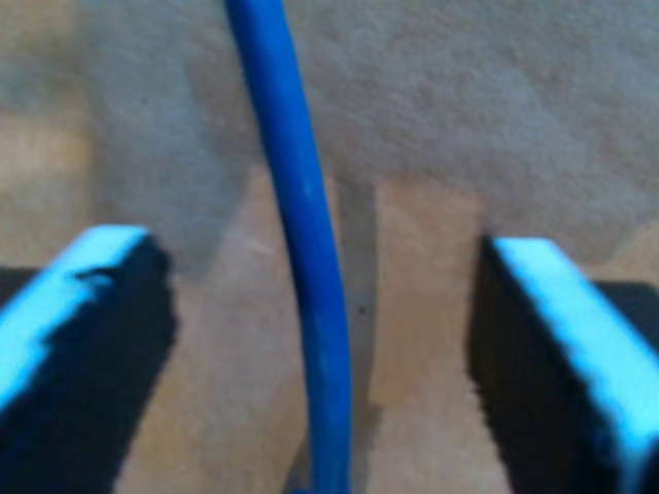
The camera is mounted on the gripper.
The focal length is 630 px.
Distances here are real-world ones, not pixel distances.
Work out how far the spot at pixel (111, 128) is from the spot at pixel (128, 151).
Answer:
8mm
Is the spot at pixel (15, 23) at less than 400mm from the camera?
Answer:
Yes
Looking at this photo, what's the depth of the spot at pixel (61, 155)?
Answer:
185mm
